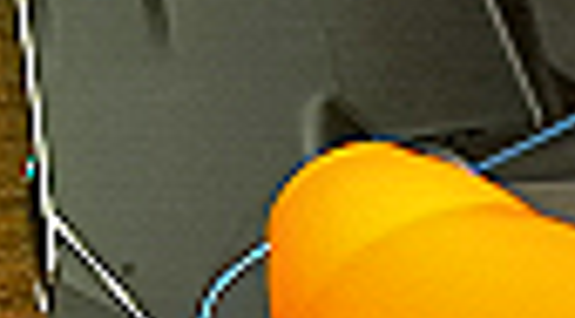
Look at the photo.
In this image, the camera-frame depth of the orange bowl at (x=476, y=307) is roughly 10.9cm.
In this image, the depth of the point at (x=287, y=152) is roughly 44.6cm.
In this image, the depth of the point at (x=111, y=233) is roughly 39.5cm.
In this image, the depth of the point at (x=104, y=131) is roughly 40.7cm.
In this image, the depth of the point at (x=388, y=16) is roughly 54.8cm.
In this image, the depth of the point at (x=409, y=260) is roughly 12.5cm.
